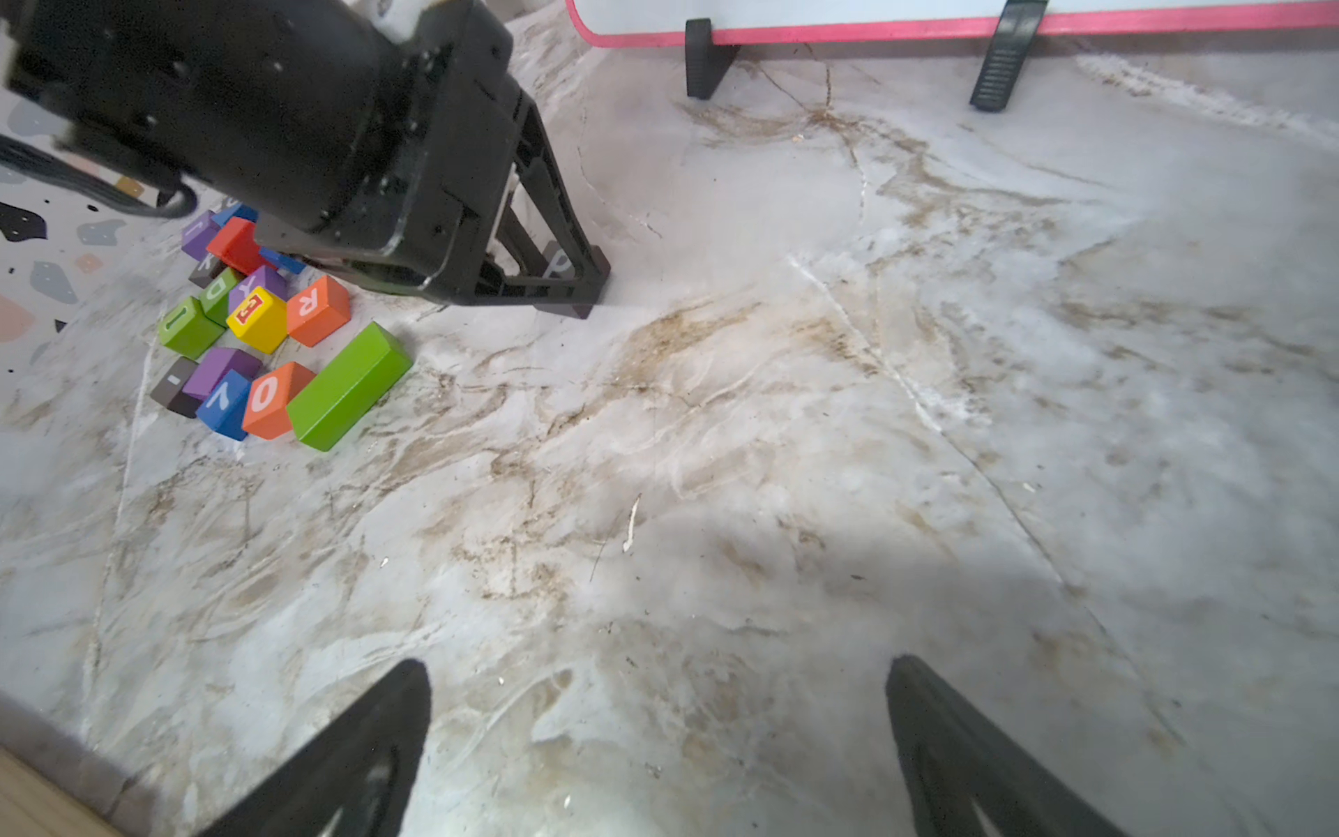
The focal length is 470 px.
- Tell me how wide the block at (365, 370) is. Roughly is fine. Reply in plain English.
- Just about 29 millimetres.
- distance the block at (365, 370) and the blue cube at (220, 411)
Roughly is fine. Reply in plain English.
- It comes to 103 millimetres.
